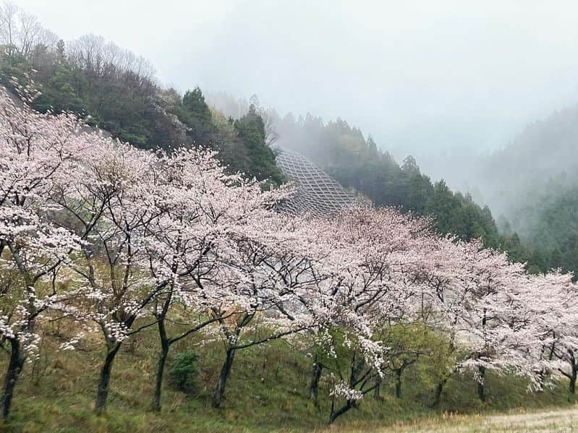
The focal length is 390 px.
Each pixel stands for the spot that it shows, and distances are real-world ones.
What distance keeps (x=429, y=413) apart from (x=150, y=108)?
39340 mm

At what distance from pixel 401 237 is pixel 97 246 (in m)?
19.5

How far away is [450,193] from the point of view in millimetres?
70011

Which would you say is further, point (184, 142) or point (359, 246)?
point (184, 142)

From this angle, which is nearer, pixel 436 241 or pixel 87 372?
pixel 87 372

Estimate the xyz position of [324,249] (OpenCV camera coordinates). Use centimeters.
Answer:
(165, 150, 1804)

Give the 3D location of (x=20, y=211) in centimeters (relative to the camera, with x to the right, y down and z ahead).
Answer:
(-661, -13, 982)

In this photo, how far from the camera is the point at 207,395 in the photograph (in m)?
15.8

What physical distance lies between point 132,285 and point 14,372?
367 cm

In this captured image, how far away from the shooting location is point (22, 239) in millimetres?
10062

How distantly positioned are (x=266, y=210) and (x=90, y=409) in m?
11.3

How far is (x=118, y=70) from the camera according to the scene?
164ft

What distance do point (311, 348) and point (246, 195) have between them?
7.47 metres

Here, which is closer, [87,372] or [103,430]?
[103,430]

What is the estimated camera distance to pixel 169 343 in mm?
13311

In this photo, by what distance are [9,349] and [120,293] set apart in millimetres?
5167

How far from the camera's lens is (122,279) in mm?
12551

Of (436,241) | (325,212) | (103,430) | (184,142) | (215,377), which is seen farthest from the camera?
(325,212)

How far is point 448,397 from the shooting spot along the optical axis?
23356 mm

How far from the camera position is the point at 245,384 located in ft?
57.1

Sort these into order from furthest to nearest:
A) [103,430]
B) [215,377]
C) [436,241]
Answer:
[436,241] > [215,377] > [103,430]

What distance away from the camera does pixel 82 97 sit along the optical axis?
137 feet

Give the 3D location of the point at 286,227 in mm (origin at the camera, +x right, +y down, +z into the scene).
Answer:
(-131, 546, 19743)
